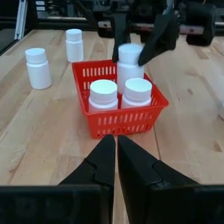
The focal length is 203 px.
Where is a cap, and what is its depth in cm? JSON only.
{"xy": [130, 57], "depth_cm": 28.0}
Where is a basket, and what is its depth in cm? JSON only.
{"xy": [117, 115], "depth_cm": 25.6}
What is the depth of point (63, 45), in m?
0.590
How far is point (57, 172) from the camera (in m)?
0.244
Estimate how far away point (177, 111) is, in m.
0.343
